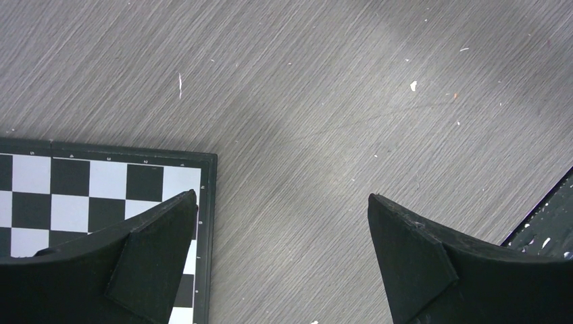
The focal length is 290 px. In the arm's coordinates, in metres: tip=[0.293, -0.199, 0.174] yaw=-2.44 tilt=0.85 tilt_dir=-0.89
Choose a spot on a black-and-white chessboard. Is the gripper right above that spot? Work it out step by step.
Black-and-white chessboard: pixel (76, 187)
Where the gripper would land: (280, 177)
Error right in the image ≈ -0.198 m
Error up in the image ≈ -0.008 m
Image right, in the arm's axes = (cos(yaw), sin(yaw)) = (cos(-2.44), sin(-2.44)) = (-0.764, -0.645)
Image up, in the arm's axes = (-sin(yaw), cos(yaw)) = (0.645, -0.764)
Move = error right * image right + error up * image up = -0.198 * (-0.764, -0.645) + (-0.008) * (0.645, -0.764) = (0.146, 0.134) m
Target = tip + move = (0.293, -0.199) + (0.146, 0.134) = (0.439, -0.065) m
Distance to move = sqrt(0.146^2 + 0.134^2) = 0.198 m
Lined up (within 0.02 m)? 0.198 >= 0.02, so no
